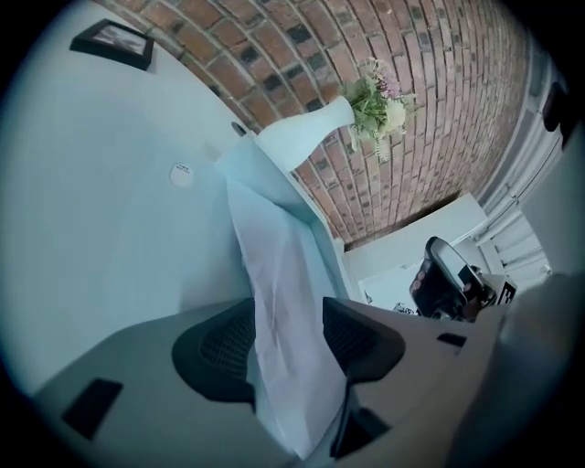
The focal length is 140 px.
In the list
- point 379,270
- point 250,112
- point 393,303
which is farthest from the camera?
point 393,303

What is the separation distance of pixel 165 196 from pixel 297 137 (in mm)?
231

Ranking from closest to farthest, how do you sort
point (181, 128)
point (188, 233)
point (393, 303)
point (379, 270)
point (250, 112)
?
point (188, 233) < point (181, 128) < point (250, 112) < point (379, 270) < point (393, 303)

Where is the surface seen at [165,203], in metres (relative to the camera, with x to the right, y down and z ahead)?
(-0.089, -0.021, 0.077)

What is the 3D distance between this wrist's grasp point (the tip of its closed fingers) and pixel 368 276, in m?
1.046

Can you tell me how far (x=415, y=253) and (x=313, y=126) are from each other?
1.088 meters

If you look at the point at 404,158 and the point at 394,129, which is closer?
the point at 394,129

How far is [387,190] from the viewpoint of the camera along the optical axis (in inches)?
24.38

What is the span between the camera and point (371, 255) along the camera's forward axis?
982 mm

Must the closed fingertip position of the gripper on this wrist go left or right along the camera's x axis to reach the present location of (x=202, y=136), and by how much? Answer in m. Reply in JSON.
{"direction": "left", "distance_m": 0.120}

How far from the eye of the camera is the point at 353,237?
1029 millimetres

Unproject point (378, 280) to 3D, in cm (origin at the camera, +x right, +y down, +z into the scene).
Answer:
(82.7, 45.3, 115.9)

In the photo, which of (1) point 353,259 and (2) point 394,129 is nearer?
(2) point 394,129

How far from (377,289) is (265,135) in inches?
57.32

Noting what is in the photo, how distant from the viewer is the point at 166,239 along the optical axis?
70mm

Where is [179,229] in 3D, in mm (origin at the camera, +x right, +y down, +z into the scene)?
(-77, -2, 80)

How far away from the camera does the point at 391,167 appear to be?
49.5 cm

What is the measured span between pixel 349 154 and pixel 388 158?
0.613 ft

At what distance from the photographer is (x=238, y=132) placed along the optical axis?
228 millimetres

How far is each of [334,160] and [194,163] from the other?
0.450 metres

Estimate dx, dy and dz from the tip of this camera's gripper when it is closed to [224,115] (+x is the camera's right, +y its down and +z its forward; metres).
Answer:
(-0.142, -0.287, 0.100)

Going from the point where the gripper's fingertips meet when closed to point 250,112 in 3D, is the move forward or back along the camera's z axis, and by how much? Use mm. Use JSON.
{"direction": "forward", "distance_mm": 166}

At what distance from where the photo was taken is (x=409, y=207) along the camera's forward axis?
2.659ft

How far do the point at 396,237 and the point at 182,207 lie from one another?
3.977ft

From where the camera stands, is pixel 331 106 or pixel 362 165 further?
pixel 362 165

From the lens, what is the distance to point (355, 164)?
0.467m

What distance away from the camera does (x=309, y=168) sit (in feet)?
1.500
